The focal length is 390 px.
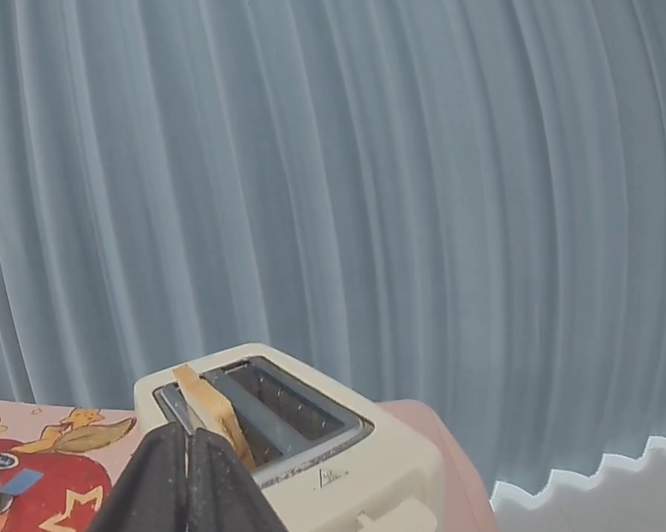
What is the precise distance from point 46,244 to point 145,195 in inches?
14.89

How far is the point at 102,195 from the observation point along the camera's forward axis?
0.891 metres

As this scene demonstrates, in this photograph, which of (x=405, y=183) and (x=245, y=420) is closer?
(x=245, y=420)

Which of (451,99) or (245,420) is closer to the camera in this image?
(245,420)

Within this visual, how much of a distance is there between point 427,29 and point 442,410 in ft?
3.213

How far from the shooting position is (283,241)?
38.20 inches

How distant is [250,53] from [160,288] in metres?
0.672

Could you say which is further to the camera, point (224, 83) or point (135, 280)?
point (135, 280)

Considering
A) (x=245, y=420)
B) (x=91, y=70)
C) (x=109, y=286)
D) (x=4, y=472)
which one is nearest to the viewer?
(x=245, y=420)

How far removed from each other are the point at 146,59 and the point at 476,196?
2.907 ft

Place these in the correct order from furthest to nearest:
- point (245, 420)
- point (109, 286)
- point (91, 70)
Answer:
point (109, 286) > point (91, 70) > point (245, 420)

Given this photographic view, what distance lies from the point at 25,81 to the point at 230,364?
1.107m

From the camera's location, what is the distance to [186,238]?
92.7 cm

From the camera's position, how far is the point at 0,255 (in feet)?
2.860

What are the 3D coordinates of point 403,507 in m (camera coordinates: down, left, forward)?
(0.105, -0.037, 0.163)

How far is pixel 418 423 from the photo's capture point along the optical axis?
460 millimetres

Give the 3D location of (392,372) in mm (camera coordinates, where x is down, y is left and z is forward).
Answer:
(282, -167, 1064)

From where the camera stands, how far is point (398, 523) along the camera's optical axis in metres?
0.155

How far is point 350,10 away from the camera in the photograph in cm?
86.1

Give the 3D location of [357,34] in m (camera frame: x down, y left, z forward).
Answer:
(-0.556, -0.090, 0.878)

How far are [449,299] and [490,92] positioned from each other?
20.07 inches

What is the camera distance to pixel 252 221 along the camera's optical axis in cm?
92.5

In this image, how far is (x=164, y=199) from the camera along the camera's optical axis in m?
0.903
